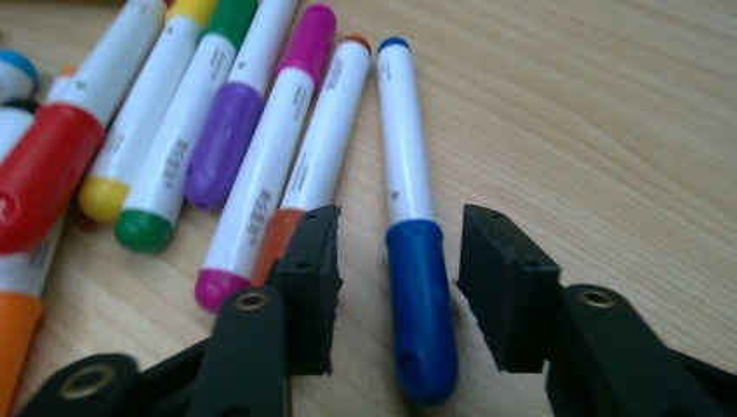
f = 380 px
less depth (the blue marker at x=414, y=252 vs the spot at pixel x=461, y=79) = blue marker at x=414, y=252
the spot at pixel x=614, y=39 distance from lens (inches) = 7.1
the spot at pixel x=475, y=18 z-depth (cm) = 18.6
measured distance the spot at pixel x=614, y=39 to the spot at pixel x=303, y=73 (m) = 0.153
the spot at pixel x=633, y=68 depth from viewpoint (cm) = 17.1
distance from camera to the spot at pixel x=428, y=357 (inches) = 3.1
